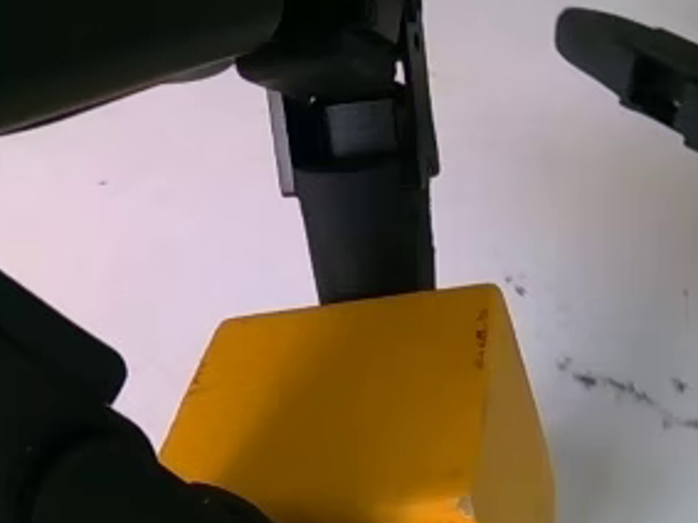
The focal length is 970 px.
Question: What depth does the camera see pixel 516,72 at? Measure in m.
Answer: 0.449 meters from the camera.

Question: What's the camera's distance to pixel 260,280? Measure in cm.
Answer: 34.8 centimeters or so.

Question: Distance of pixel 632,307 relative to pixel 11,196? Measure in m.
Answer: I'd say 0.252 meters.

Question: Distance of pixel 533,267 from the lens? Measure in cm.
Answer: It's 34.4 centimeters away.

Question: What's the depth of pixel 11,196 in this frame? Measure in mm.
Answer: Somewhere near 404 millimeters.

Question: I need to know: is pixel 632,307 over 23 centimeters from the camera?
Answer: Yes

